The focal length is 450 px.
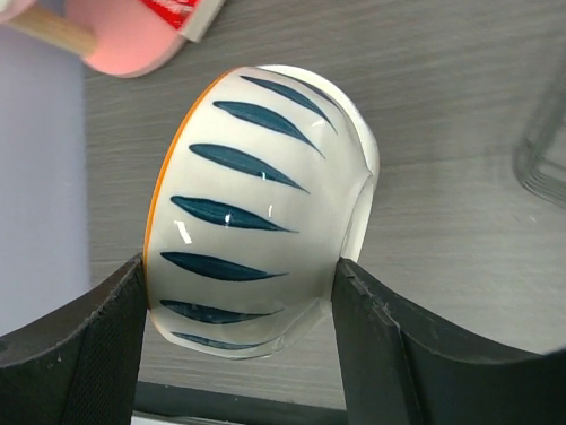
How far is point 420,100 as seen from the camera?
393mm

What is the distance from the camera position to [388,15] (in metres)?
0.40

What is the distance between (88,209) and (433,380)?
1.728 ft

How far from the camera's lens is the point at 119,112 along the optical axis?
0.51m

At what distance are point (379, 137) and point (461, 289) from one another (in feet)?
0.49

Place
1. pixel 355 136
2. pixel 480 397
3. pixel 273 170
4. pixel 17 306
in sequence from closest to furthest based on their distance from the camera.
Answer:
pixel 480 397 → pixel 273 170 → pixel 355 136 → pixel 17 306

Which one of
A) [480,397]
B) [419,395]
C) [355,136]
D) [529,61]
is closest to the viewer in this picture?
[480,397]

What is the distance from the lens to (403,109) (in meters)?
0.40

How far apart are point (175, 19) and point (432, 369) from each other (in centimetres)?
42.6

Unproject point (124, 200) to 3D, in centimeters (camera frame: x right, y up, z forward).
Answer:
(-18.5, 1.4, 50.9)

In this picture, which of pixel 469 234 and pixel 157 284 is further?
pixel 469 234

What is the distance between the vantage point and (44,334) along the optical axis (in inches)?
3.13

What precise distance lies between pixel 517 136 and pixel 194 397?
40.9 cm

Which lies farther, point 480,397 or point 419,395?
point 419,395

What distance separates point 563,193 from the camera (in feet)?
1.17

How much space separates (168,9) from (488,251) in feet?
1.20

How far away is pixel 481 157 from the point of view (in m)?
0.38

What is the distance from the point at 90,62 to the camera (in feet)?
1.62

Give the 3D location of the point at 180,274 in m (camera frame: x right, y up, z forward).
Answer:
(-0.030, -0.018, 0.129)

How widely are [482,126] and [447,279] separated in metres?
0.13

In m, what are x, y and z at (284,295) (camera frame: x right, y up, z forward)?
(0.000, -0.025, 0.136)

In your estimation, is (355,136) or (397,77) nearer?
(355,136)

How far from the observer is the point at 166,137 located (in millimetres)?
487
